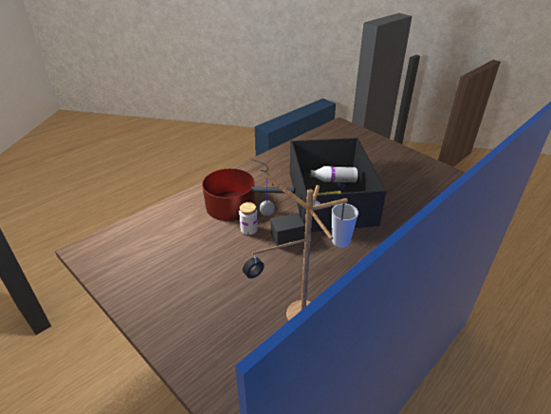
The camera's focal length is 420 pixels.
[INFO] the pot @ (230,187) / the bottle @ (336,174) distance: 0.44 meters
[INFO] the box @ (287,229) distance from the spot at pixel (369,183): 0.43 meters
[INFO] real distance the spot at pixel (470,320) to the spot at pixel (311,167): 1.36 meters
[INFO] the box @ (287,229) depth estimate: 1.50 meters
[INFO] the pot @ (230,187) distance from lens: 1.79 meters
